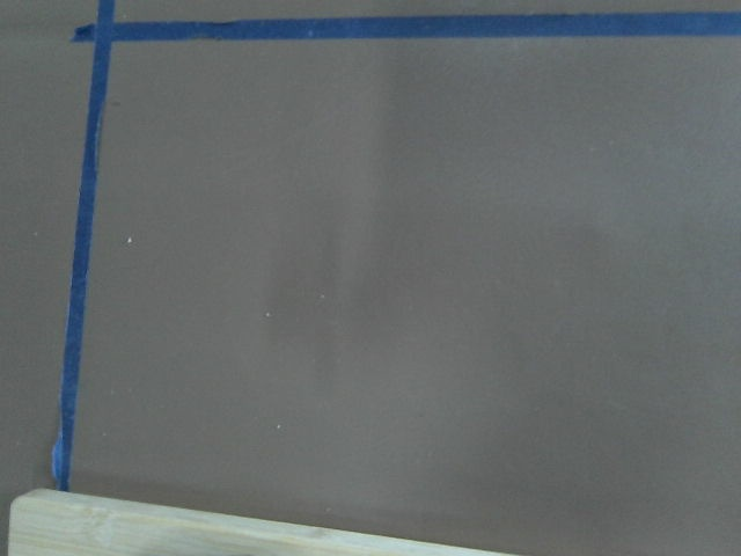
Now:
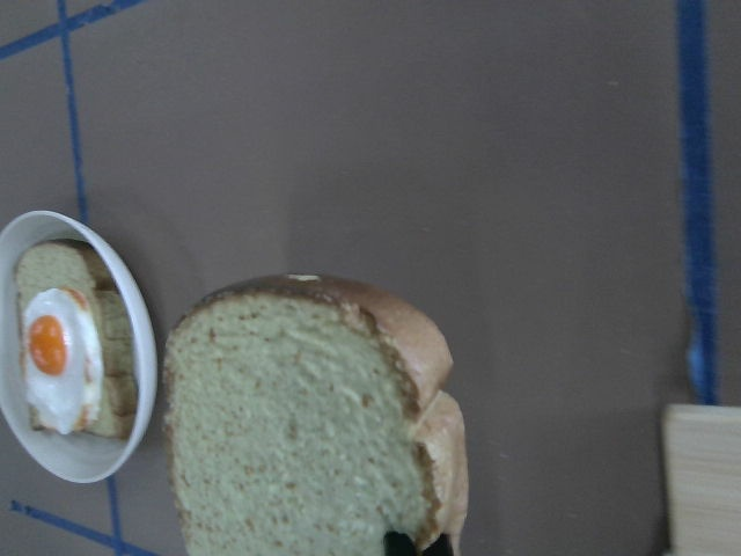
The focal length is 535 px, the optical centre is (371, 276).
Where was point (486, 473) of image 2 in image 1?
out of view
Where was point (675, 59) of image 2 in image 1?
[73, 226]
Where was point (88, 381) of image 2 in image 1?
out of view
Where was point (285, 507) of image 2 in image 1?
out of view
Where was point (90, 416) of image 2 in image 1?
out of view
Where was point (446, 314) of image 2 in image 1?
out of view
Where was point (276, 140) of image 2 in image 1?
out of view
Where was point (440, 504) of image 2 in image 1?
out of view
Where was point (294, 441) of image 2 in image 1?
out of view
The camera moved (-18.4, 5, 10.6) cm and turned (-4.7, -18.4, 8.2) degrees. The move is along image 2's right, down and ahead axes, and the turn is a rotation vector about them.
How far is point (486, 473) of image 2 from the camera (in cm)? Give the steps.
Match in image 1: out of view, so can't triangulate
Depth ≈ 26.5 cm
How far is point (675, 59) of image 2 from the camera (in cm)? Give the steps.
Match in image 1: (73, 226)
Lens distortion: small
Corrected for the turn = (73, 226) rotated by (4.7, 18.4, -8.2) degrees = (262, 216)
Parallax in x = 262 − 675 = -413 px
Pixels from centre = 262 − 371 = -109 px
Depth = (focal length × move right − pixels from centre × move ahead) / parallax = (535 × (-18.4) − (-109) × 10.6) / (-413) = (-9844 − (-1155.4)) / (-413) = -8688.6 / (-413) = 21.0 cm
